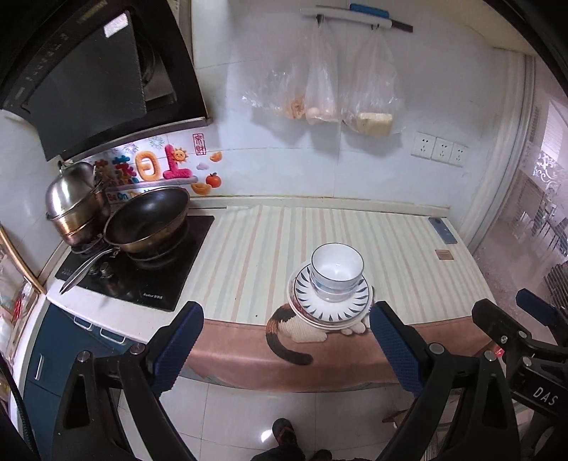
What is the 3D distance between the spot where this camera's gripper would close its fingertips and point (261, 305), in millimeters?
400

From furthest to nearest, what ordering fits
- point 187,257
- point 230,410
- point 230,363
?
1. point 230,410
2. point 187,257
3. point 230,363

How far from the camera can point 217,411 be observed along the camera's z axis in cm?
84.1

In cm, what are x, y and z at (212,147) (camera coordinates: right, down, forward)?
(-24.4, -31.6, 65.7)

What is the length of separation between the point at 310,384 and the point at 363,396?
2.401ft

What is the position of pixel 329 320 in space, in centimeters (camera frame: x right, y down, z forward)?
(9.8, 17.3, 44.6)

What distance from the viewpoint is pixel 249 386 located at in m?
0.502

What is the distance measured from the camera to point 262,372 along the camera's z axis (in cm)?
42.9

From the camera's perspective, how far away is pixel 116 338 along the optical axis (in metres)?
0.475

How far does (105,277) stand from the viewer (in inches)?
21.19

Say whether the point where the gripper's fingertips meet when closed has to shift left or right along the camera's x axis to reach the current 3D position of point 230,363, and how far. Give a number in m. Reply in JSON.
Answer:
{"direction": "left", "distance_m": 0.120}

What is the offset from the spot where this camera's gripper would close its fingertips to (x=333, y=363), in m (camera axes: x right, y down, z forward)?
(0.104, 0.224, 0.269)

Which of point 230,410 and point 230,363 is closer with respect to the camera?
point 230,363

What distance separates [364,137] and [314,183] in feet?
0.785

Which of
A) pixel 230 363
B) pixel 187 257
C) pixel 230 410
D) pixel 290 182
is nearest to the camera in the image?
pixel 230 363

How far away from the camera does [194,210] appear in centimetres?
80.5

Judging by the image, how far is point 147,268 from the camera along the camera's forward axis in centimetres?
57.2

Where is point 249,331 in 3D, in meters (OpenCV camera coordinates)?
(-0.080, 0.204, 0.455)

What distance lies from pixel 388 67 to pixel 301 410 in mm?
1418

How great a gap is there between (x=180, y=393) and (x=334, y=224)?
119.3 centimetres

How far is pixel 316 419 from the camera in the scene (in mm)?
824

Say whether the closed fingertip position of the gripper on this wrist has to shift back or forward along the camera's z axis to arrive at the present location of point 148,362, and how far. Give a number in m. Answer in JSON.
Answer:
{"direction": "back", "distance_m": 0.068}

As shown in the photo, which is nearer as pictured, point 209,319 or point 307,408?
point 209,319

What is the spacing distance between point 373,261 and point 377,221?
8.16 inches

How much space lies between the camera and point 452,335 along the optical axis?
0.402 m

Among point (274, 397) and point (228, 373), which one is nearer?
point (228, 373)

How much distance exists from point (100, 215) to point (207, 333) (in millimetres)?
634
